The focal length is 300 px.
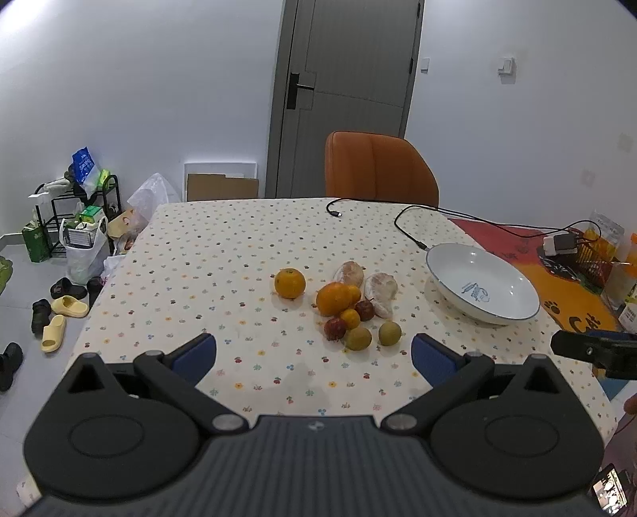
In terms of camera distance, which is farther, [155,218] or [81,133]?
[81,133]

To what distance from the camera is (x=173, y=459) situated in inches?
1.69

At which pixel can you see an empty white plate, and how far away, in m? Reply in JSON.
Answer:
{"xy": [482, 283], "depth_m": 0.454}

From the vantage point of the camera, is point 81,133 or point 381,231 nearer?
point 381,231

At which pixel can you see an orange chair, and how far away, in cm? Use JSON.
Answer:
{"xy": [380, 169], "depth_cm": 89.8}

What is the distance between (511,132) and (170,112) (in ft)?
5.88

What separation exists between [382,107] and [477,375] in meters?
1.98

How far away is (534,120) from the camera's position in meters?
0.82

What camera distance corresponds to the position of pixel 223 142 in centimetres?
163.0

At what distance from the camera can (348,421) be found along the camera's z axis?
58mm

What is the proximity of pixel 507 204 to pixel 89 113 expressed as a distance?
7.685 ft

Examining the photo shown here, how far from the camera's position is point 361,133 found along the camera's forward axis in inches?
34.08

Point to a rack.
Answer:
(47, 227)

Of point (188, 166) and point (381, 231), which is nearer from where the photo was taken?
point (381, 231)

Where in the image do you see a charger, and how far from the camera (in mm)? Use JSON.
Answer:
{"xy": [561, 245], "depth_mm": 599}

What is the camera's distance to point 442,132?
1.43 meters

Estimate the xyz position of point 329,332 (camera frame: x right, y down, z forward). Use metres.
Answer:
(0.016, 0.073, 0.318)

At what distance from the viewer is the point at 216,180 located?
1676 mm

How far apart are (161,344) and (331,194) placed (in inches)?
22.31

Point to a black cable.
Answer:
(421, 245)

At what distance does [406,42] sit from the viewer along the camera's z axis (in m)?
1.46

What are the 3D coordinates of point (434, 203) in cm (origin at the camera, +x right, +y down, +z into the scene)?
(41.2, -21.4, 95.3)
